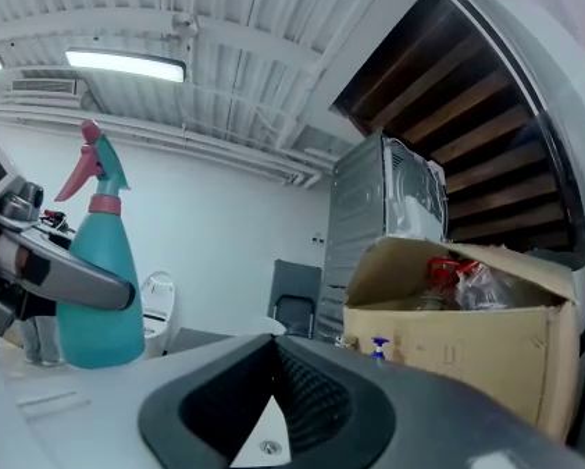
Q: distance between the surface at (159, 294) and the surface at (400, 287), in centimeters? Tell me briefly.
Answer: The distance is about 229 cm.
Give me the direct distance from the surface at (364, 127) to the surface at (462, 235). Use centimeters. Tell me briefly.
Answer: About 143 cm.
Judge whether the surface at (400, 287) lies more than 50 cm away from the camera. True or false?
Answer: true
